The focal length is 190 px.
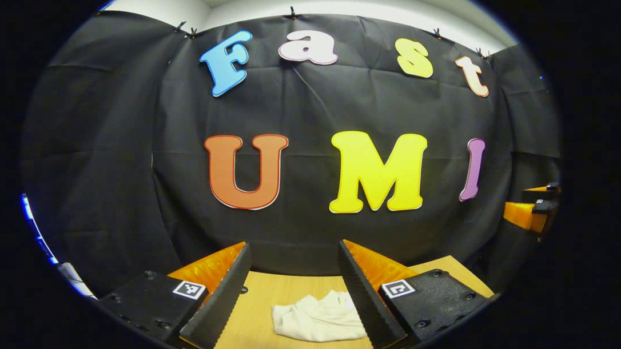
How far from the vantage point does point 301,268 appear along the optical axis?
507 mm

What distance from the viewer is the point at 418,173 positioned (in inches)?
17.77

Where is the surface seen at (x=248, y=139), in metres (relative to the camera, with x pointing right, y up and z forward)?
(-0.171, 0.109, 0.477)

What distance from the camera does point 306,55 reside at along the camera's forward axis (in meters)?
0.437

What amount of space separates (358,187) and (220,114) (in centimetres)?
46.1

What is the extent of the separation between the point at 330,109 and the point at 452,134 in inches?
16.35

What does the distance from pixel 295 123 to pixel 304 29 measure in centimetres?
39.2

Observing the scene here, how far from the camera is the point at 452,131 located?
448 mm

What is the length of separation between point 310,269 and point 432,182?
47.7 cm

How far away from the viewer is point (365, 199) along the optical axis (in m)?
0.466

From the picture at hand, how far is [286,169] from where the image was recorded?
1.564 feet

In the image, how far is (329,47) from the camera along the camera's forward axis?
0.431 m

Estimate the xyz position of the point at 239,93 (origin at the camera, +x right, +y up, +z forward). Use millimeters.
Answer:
(-209, 274, 465)

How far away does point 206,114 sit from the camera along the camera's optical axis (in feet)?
1.554

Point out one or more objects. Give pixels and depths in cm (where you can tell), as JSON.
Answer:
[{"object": "black cloth wall", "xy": [299, 113], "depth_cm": 46.4}, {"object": "cream-white garment", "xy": [319, 321]}, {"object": "wooden table", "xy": [253, 333]}]
